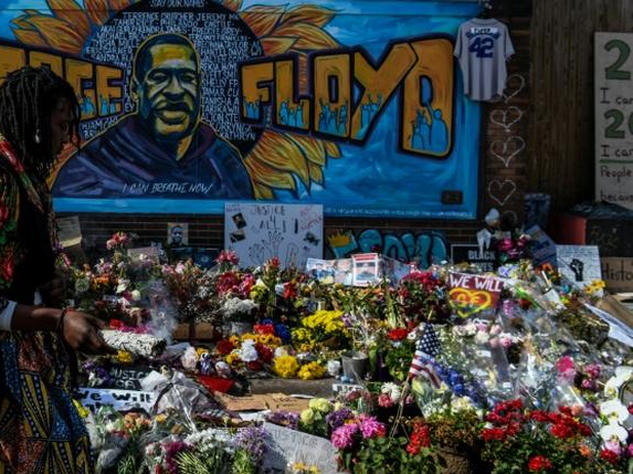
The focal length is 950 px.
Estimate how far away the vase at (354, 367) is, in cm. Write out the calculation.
Edges: (356, 351), (357, 383)
True span ≈ 24.2 cm
Apparent span = √((357 - 356)² + (383 - 351)²) = 32 px
Distance = focal length · true span / apparent span = 950 · 24.2 / 32 = 718.4 cm
